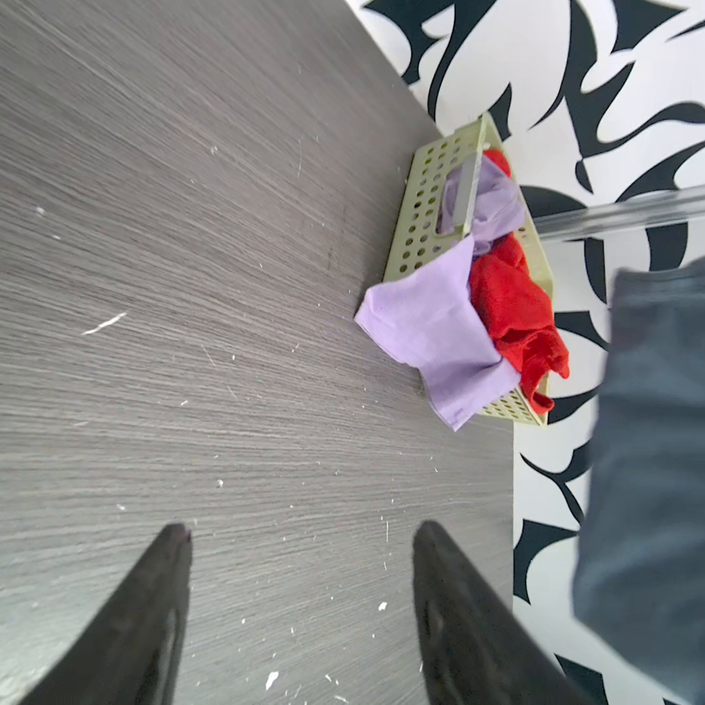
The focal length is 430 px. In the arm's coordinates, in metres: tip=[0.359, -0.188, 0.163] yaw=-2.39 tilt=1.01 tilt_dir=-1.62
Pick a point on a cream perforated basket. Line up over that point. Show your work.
Cream perforated basket: at (455, 152)
Where the gripper would land: (40, 470)
Offset right in the picture: about 0.340 m
Offset up in the picture: about 0.251 m
Picture right, in the arm's axes = (cos(yaw), sin(yaw)) = (cos(-2.39), sin(-2.39)) = (-0.731, -0.683)
Picture up, in the arm's axes = (-sin(yaw), cos(yaw)) = (0.683, -0.731)
Move = offset right * picture right + offset up * picture up = 0.340 * (-0.731, -0.683) + 0.251 * (0.683, -0.731) = (-0.077, -0.416) m
New position = tip + move = (0.359, -0.188) + (-0.077, -0.416) = (0.282, -0.604) m
Distance to move = sqrt((-0.077)^2 + (-0.416)^2) = 0.423 m
Already lined up (within 0.02 m)? 0.423 >= 0.02, so no
